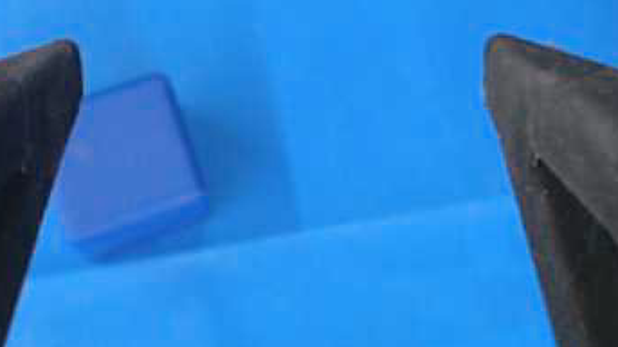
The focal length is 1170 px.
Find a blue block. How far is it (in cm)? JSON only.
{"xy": [128, 175], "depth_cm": 32.5}
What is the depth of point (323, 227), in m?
0.364
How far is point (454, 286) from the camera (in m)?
0.360
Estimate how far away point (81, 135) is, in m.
0.328
